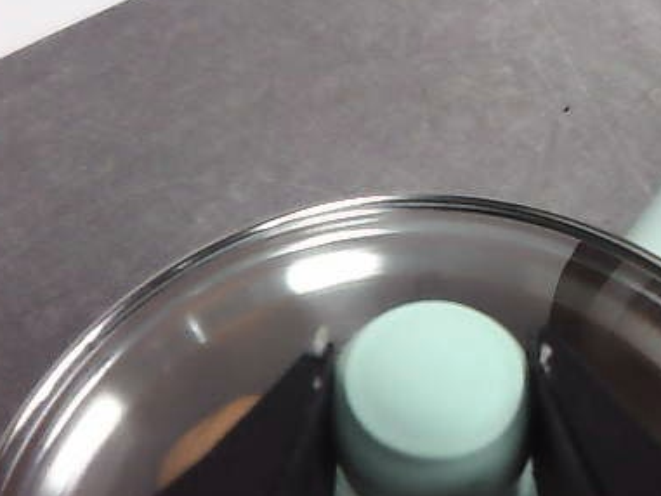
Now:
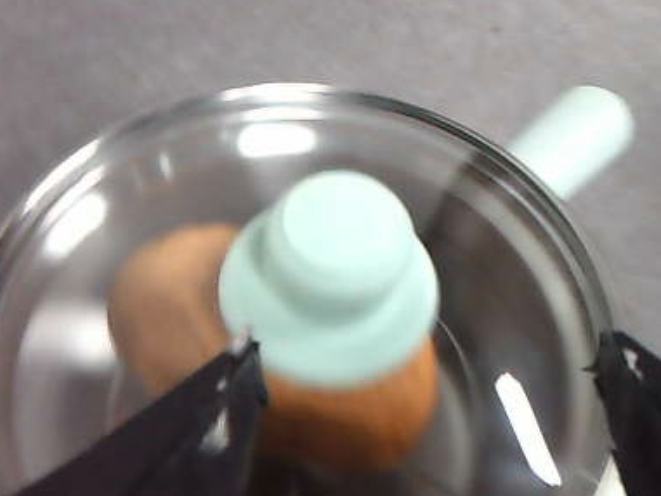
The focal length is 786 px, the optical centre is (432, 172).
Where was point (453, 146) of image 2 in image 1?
[553, 243]
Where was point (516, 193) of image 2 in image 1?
[647, 294]
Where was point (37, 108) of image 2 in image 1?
[85, 265]
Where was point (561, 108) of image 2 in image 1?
out of view
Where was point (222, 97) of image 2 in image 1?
[266, 225]
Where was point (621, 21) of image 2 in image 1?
out of view
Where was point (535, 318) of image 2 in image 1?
out of view
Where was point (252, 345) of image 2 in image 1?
on the gripper
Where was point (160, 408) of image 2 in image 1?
on the gripper
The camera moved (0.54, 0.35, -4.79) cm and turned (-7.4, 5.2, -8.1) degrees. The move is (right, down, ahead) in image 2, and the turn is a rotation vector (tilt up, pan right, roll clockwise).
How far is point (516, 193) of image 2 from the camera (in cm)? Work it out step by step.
In image 1: (647, 294)
Lens distortion: small
Without the rotation = (647, 294) rotated by (7.4, -5.2, 8.1) degrees = (558, 214)
Parallax in x = 558 − 516 = 42 px
Pixels from centre = 558 − 432 = 126 px
Depth = (focal length × move right − pixels from centre × move ahead) / parallax = (786 × 0.54 − 126 × (-4.79)) / 42 = (424.44 − (-603.54)) / 42 = 1027.98 / 42 = 24.5 cm
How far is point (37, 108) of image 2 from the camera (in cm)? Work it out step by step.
In image 1: (85, 265)
Lens distortion: small
Without the rotation = (85, 265) rotated by (7.4, -5.2, 8.1) degrees = (-6, 108)
Parallax in x = -6 − 37 = -43 px
Pixels from centre = -6 − 432 = -438 px
Depth = (focal length × move right − pixels from centre × move ahead) / parallax = (786 × 0.54 − (-438) × (-4.79)) / (-43) = (424.44 − 2098.02) / (-43) = -1673.58 / (-43) = 38.9 cm
